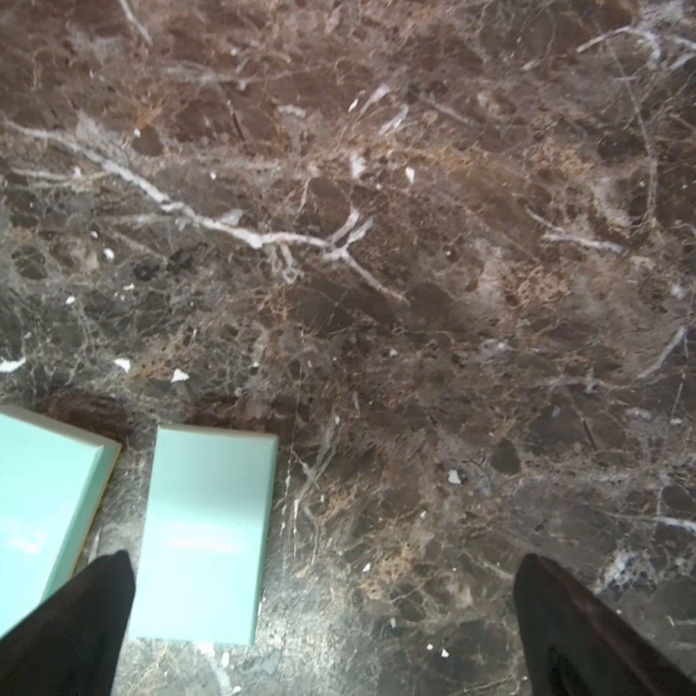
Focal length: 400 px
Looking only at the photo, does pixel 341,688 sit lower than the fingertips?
Yep.

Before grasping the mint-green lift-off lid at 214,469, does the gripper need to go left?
Yep

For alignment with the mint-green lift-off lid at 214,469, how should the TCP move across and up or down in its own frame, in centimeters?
It's 4.7 centimeters left and 3.3 centimeters down in the gripper's frame.

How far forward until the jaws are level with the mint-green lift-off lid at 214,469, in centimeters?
That'd be 7.0 centimeters.

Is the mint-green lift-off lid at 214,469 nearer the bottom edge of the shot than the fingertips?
Nope.

